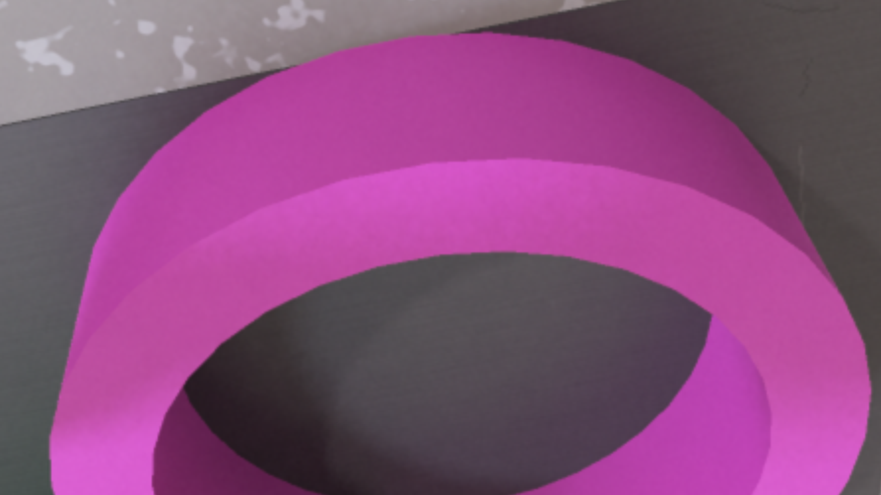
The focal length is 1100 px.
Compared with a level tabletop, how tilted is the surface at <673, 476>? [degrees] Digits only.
90
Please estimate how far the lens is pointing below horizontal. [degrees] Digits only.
49
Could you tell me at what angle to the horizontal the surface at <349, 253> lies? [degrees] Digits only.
0
